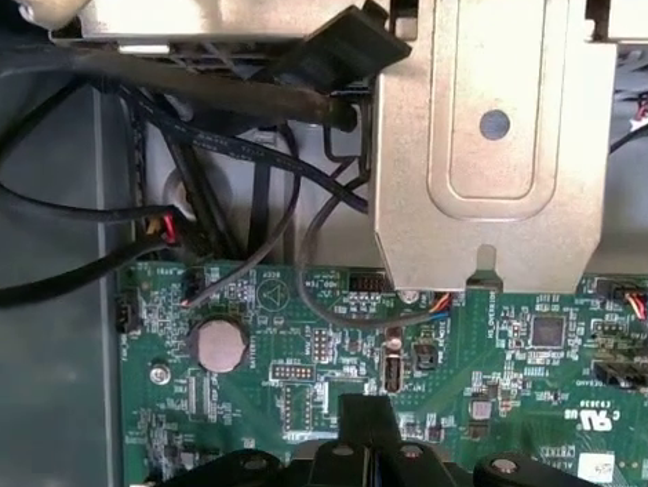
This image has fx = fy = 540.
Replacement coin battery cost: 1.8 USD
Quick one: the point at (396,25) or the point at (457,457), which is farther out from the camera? the point at (457,457)
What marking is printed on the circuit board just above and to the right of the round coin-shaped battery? It is a triangle inside a circle.
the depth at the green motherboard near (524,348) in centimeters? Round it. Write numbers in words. twenty centimetres
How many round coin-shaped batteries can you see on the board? There is one coin-shaped battery on the board.
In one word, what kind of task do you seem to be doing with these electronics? Disassembly
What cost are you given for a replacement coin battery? The replacement coin battery costs 1.8 USD.
